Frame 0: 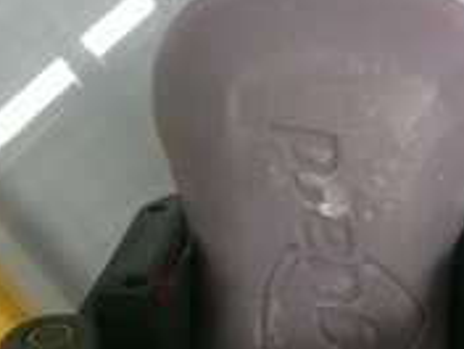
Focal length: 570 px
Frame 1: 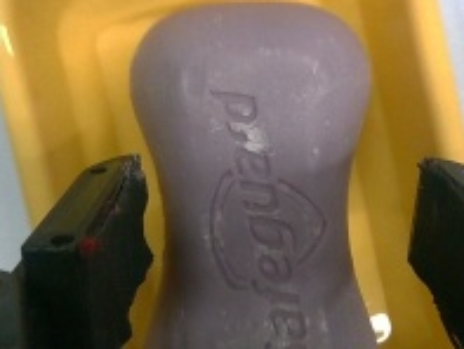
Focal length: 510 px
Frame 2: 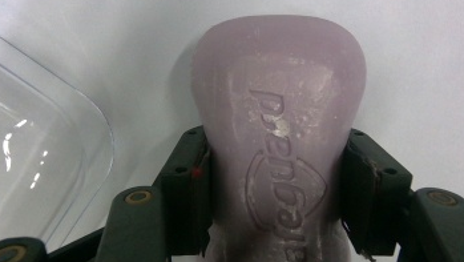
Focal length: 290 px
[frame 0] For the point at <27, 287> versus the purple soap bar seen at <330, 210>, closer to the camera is the purple soap bar seen at <330, 210>.
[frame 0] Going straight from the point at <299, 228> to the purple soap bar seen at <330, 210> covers 0.4 cm.
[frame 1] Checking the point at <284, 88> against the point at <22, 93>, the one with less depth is the point at <284, 88>.
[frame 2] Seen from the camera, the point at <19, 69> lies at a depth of 10.6 cm.
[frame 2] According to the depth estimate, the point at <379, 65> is 10.1 cm from the camera.
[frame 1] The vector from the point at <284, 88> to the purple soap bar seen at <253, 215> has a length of 2.1 cm.
